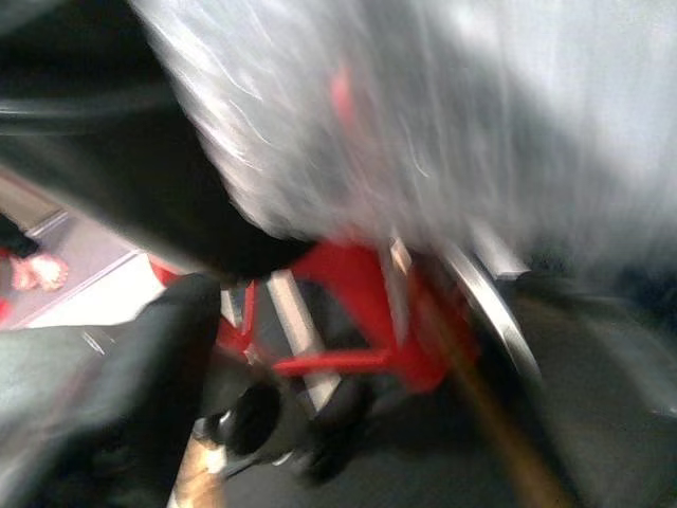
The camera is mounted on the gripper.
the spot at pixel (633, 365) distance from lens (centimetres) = 6.4
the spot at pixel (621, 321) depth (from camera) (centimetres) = 6.4
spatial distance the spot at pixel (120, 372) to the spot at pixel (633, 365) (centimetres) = 7.8
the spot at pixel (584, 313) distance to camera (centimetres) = 7.2
